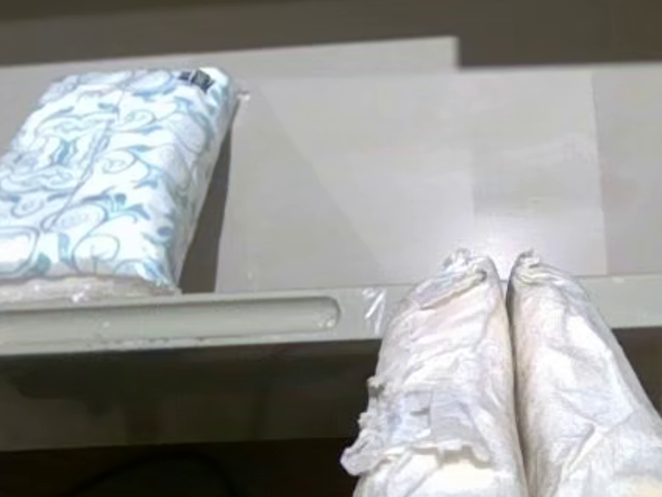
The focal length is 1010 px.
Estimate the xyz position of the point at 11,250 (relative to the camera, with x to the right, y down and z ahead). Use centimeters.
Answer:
(-12.9, 0.2, 42.3)

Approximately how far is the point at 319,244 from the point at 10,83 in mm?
205

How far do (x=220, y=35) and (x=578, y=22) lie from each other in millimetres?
205

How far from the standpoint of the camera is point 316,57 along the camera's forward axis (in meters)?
0.590

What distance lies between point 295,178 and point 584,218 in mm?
160

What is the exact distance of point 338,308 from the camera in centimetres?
33.5

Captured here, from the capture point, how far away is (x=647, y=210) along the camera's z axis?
534 mm

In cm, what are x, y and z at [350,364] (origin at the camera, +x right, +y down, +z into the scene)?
(0.8, 4.2, 36.0)

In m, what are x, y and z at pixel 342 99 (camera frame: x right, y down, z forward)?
(0.008, -0.082, 0.579)

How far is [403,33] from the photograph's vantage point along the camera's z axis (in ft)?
1.932

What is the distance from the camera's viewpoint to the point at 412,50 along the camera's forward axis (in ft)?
1.918

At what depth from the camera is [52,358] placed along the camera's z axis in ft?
1.135

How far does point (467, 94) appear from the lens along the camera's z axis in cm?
57.2

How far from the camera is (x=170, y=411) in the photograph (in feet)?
1.396

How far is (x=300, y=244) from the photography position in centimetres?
55.3
